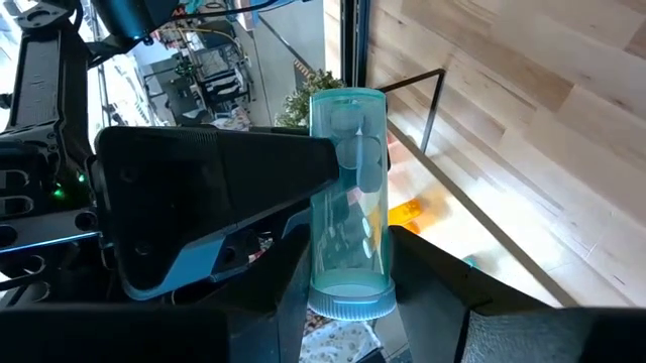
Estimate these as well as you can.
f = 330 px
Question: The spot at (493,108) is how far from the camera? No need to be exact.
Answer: 0.43 metres

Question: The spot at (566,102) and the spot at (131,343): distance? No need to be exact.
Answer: 0.43 metres

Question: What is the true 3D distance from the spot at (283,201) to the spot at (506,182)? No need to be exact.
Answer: 0.45 metres

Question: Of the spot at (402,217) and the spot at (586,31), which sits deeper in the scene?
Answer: The spot at (402,217)

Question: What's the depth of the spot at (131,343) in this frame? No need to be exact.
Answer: 0.03 metres

